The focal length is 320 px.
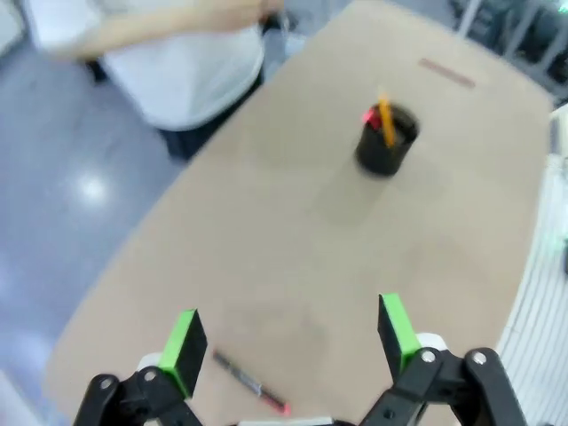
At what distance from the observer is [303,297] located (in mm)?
453

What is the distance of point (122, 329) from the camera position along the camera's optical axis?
435mm

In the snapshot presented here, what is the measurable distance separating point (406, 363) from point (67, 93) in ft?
8.71

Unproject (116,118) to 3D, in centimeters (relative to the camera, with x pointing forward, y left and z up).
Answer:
(177.3, 106.0, 63.0)

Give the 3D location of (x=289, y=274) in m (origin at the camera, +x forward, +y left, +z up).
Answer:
(0.465, -0.007, -0.082)

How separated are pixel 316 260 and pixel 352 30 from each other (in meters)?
0.56

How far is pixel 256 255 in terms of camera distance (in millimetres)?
477

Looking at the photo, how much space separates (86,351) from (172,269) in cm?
20.7

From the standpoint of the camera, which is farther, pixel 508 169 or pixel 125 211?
pixel 125 211

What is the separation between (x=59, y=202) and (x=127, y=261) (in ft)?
5.10

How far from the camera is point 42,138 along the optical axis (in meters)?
1.77

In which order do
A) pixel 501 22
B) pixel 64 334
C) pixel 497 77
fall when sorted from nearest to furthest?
pixel 64 334
pixel 497 77
pixel 501 22

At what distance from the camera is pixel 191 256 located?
18.76 inches

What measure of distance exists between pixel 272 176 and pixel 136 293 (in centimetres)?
28.9

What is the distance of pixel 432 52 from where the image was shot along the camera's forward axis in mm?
643

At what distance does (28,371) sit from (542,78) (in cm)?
384.6

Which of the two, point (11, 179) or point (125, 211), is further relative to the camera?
point (11, 179)

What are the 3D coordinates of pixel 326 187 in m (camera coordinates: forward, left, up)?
(0.515, -0.066, 0.050)

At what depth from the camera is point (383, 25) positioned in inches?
26.75

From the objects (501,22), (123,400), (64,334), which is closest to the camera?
(123,400)

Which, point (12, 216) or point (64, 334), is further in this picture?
point (12, 216)

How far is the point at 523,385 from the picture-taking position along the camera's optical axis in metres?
0.48

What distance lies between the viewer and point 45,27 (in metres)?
0.32
